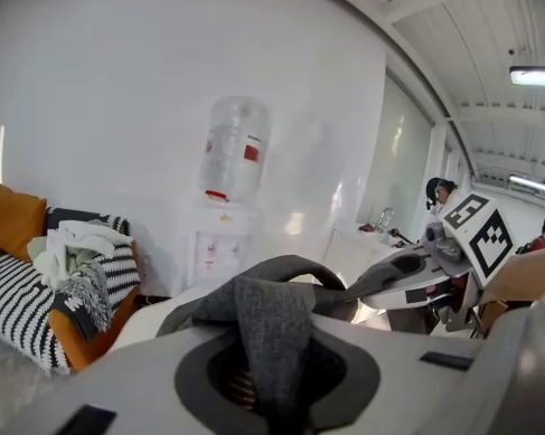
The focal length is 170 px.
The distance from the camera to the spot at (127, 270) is 59.6 cm.
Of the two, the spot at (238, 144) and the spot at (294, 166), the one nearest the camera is the spot at (238, 144).
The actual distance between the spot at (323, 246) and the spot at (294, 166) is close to 67.9 cm.
